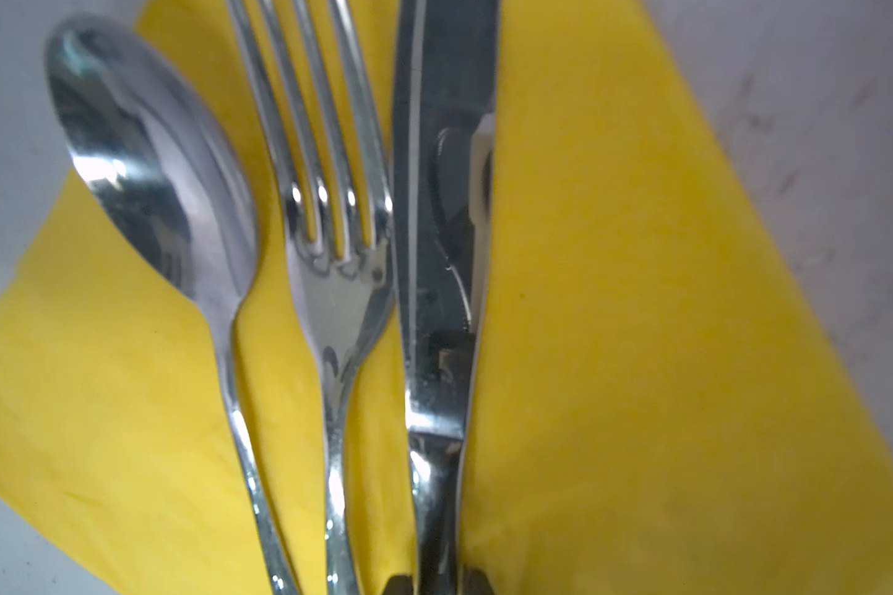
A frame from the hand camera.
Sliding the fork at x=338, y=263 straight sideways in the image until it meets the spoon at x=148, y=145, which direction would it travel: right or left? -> left
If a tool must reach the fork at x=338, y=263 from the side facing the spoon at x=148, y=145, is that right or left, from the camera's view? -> left
